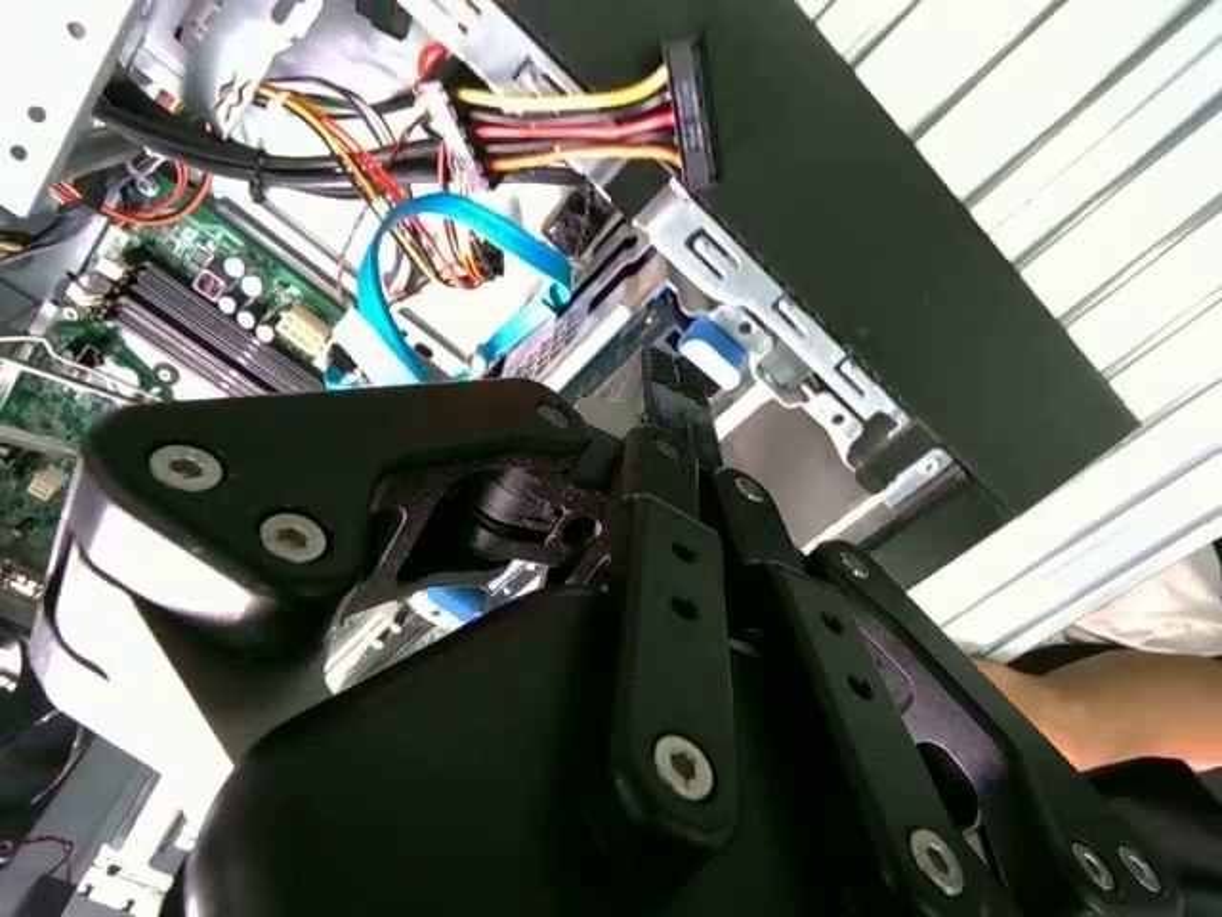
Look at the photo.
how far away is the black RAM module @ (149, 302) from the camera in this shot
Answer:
12.7 inches.
